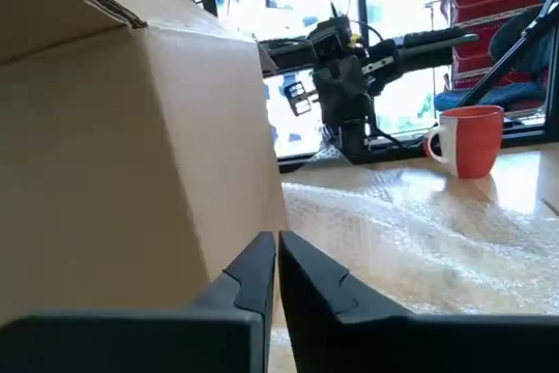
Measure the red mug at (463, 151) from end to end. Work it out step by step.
True size ≈ 11.6 cm
Opposite edges: (463, 107), (463, 177)
Size in pixels = 177 - 107 = 70 px
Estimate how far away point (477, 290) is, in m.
0.312
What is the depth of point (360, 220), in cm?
48.4
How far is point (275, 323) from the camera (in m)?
0.326
